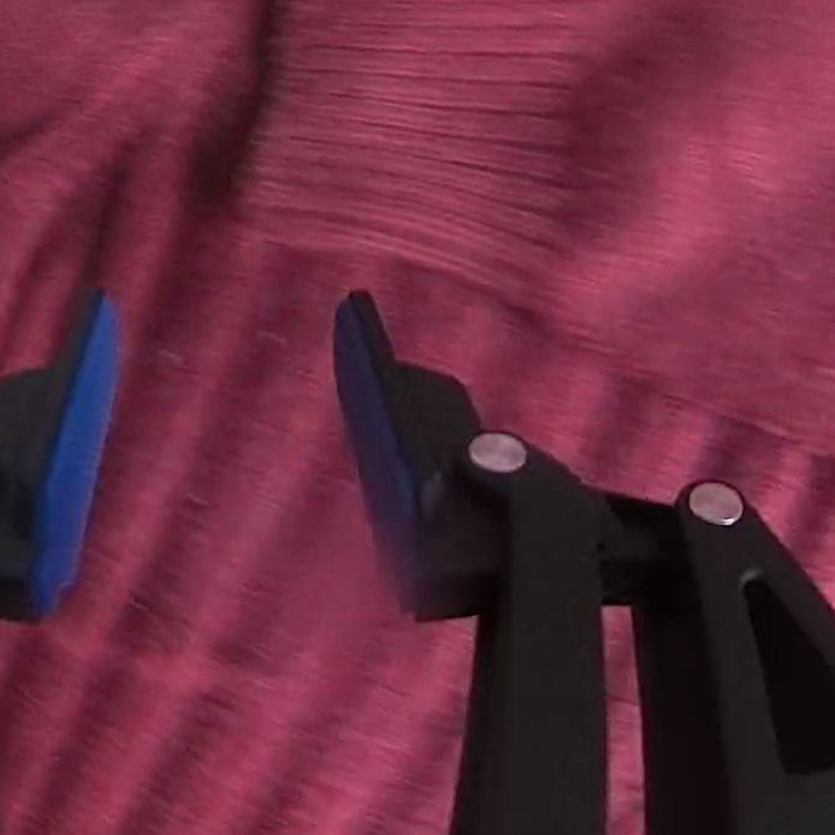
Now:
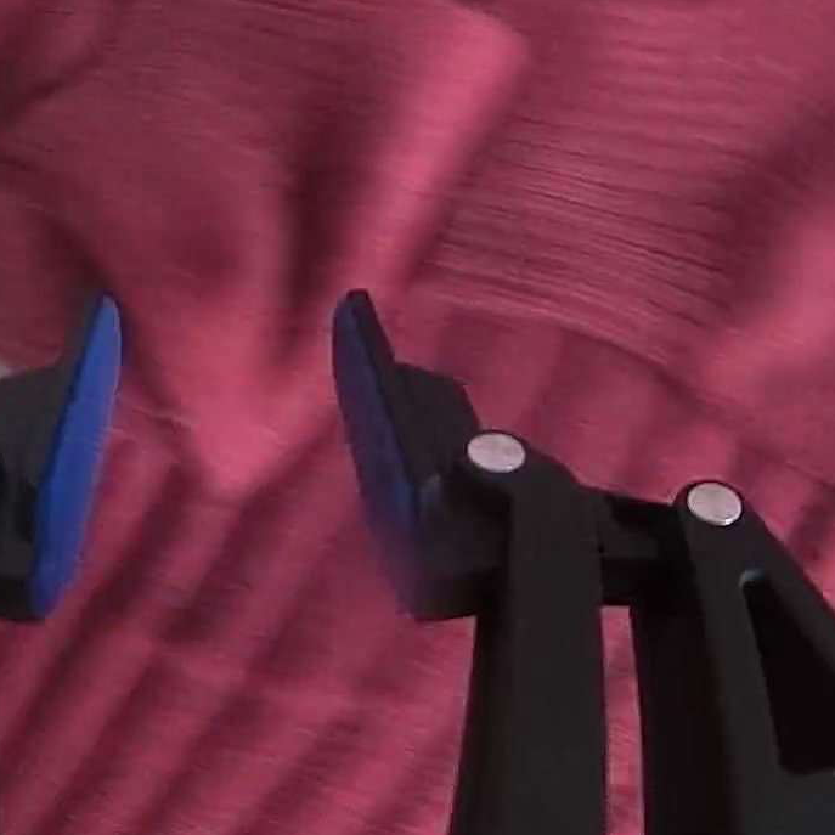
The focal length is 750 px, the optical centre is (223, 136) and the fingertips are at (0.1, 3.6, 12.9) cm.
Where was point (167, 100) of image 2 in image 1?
out of view
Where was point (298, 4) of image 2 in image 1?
out of view
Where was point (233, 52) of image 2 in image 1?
[60, 19]
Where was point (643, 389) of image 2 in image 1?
[491, 322]
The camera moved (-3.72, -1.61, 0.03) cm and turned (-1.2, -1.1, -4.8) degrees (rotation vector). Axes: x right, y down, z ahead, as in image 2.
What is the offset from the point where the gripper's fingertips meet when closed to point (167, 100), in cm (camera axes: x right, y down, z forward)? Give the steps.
Match in image 1: out of view, so can't triangulate
Depth ≈ 18.4 cm
Right of the camera = (x - centre x) · depth / focal length = (167 - 223) · 18.4 / 750 = -1.4 cm
Down from the camera = (y - centre y) · depth / focal length = (100 - 136) · 18.4 / 750 = -0.9 cm
From the fingertips = (right, down, depth) - fingertips = (-1.4, -0.9, 18.4) - (0.1, 3.6, 12.9) = (-1.5, -4.5, 5.5) cm
Between the fingers? no
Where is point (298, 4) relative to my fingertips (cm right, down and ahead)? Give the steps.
Match in image 1: out of view, so can't triangulate
Depth ≈ 17.6 cm
Right of the camera = (x - centre x) · depth / focal length = (298 - 223) · 17.6 / 750 = 1.8 cm
Down from the camera = (y - centre y) · depth / focal length = (4 - 136) · 17.6 / 750 = -3.1 cm
From the fingertips = (right, down, depth) - fingertips = (1.8, -3.1, 17.6) - (0.1, 3.6, 12.9) = (1.7, -6.7, 4.7) cm
Between the fingers? no
